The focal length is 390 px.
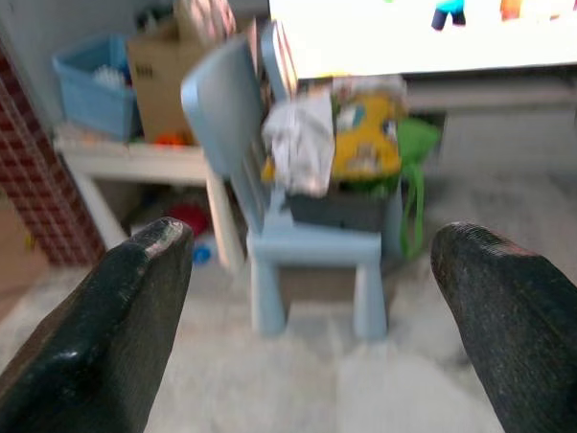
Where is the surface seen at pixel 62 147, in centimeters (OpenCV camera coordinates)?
(-61.4, -18.9, 105.8)

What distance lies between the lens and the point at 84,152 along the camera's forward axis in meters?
1.046

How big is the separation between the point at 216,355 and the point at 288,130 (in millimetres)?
572

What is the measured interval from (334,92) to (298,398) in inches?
26.08

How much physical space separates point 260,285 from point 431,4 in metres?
1.093

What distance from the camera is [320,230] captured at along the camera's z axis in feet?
2.854

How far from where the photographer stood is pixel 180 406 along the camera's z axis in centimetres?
87.0

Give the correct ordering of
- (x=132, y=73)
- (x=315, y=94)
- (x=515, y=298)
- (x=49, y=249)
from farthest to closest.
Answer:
(x=49, y=249) > (x=132, y=73) > (x=315, y=94) > (x=515, y=298)

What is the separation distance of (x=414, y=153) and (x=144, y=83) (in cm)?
68.3

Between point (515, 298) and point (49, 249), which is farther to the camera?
point (49, 249)

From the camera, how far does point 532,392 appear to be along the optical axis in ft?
0.217

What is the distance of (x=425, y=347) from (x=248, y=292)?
48.3cm

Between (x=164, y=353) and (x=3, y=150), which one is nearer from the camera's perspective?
(x=164, y=353)

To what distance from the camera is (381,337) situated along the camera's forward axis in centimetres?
94.4

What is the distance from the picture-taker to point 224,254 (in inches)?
44.87

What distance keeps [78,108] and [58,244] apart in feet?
1.372

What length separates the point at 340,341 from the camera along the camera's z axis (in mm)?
958

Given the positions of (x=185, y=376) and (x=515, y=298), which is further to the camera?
(x=185, y=376)

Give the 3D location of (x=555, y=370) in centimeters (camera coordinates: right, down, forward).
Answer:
(4.2, 2.4, 6.0)

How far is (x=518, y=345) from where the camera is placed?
0.068 metres

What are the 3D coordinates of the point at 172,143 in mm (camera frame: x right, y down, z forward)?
(-306, -193, 1023)

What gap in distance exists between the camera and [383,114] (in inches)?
31.32

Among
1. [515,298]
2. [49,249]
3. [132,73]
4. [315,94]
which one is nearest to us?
[515,298]
